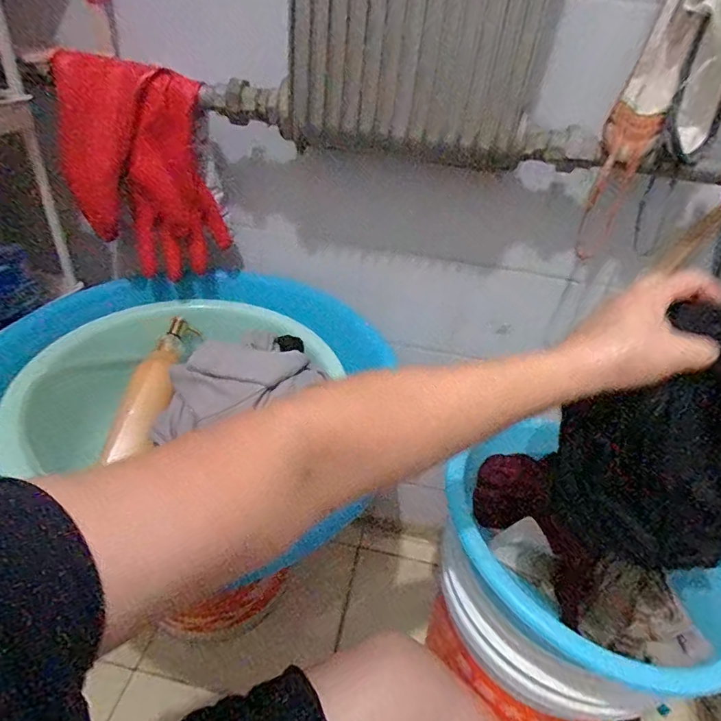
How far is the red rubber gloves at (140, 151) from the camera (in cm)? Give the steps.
Endpoints: (126, 59), (173, 281)
Actual size: about 27.2 cm
Apparent size = sqrt((173 - 126)^2 + (281 - 59)^2) = 227 px
Focal length: about 490 px
Depth = focal length * actual size / apparent size = 490 * 27.2 / 227 = 58.7 cm
